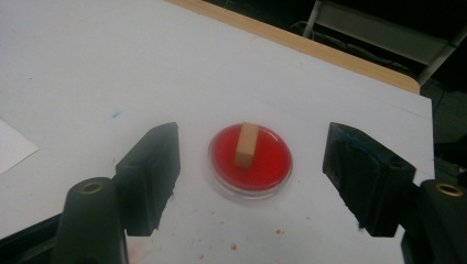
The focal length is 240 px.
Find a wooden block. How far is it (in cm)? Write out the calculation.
Pixel: (246, 144)
Opposite edges: (242, 166), (250, 124)
Apparent size = √((250 − 242)² + (166 − 124)²) = 43 px
True size ≈ 3.9 cm
Depth = focal length × true size ÷ apparent size = 240 × 3.9 ÷ 43 = 21.8 cm
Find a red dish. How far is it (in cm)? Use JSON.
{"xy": [271, 162], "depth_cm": 22.2}
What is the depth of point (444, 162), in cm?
113.6
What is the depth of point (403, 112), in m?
0.321
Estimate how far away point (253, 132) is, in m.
0.212
